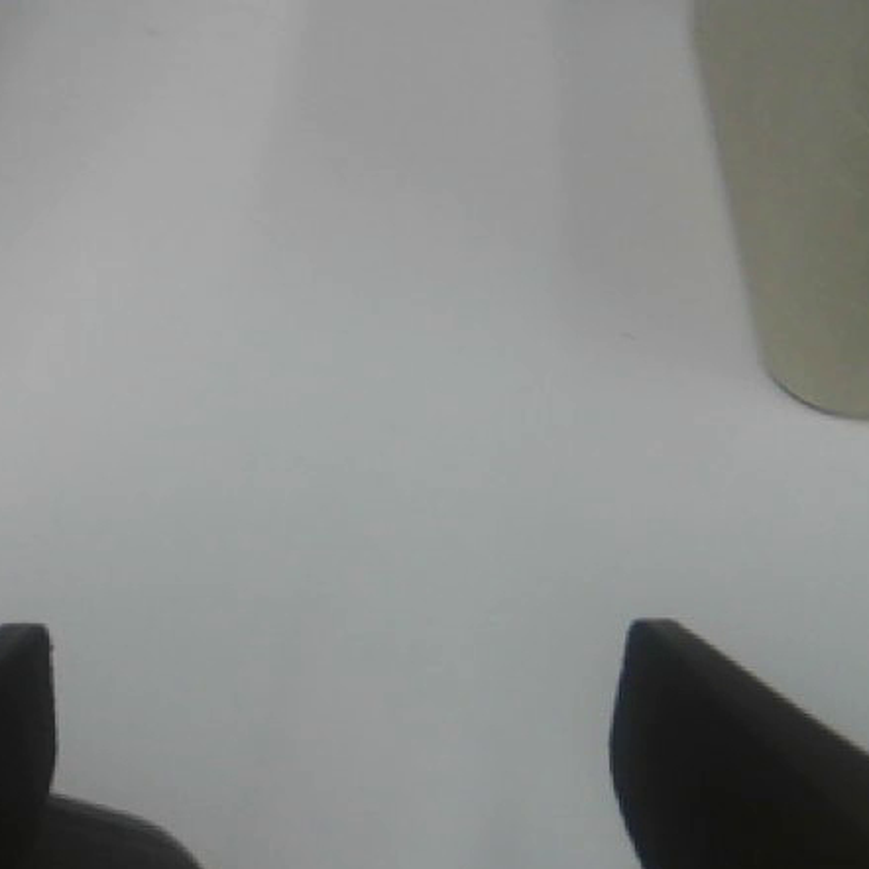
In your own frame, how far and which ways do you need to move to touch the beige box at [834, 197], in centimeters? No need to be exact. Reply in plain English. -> 18 centimetres to the right, 3 centimetres up and 25 centimetres forward in the gripper frame.
